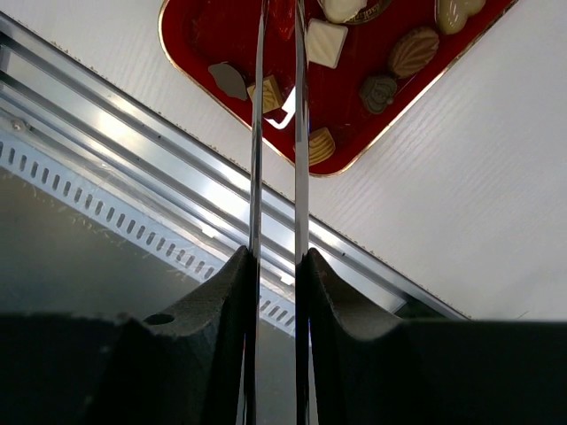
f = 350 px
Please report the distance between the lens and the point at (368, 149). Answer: about 24.8 centimeters
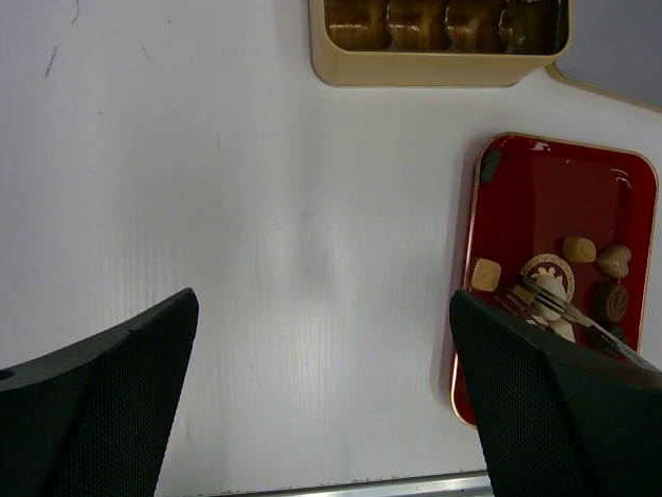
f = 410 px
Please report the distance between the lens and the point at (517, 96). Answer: about 34.5 centimeters
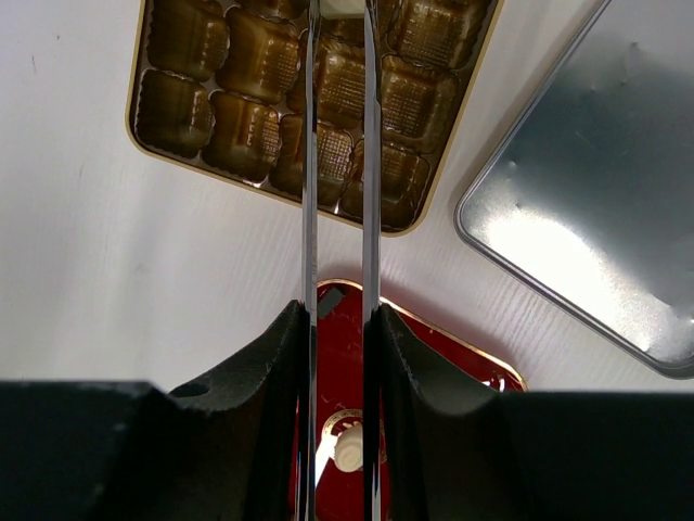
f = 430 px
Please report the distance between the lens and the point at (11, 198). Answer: about 33.6 centimeters
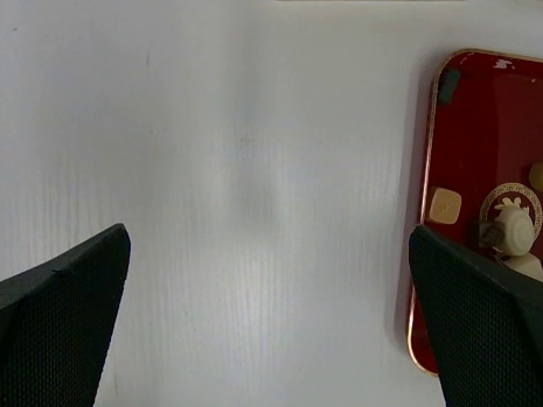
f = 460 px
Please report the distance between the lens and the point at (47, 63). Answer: about 29.5 centimeters
